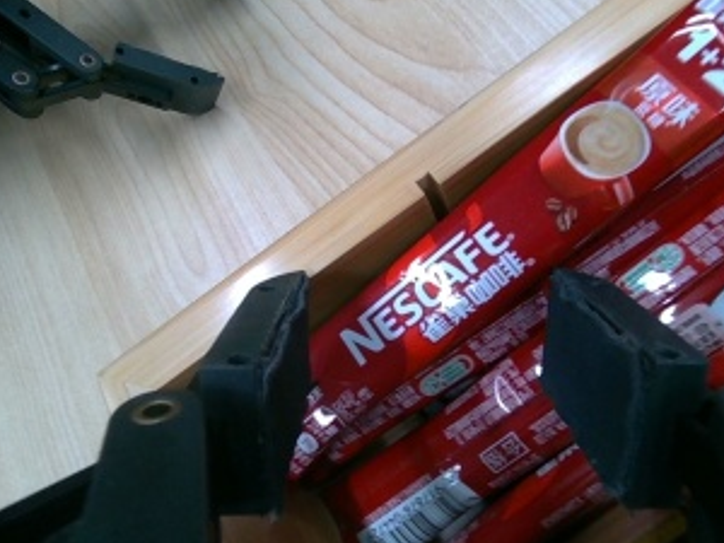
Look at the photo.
Q: If you measured from the camera, would the spot at (582,486) or the spot at (63,365) be closer?
A: spot at (582,486)
Q: How far into the scene is the spot at (336,85), counting from the camera, in inches? Number only.
A: 8.3
Q: Between the spot at (527,141) and the spot at (582,486), what's the distance, in inches? Number only.
A: 2.7
Q: The spot at (491,107) is how far from the camera, in inches? Number only.
A: 4.0
Q: Give the depth of the spot at (30,208) relative to the camera. [inches] Number only.
A: 9.6
Q: Can you tell how far the spot at (527,141) is from the camera, in inches? Number only.
A: 4.1
Q: What's the distance to the spot at (430,223) from the camera position, in inches? Number only.
A: 4.3
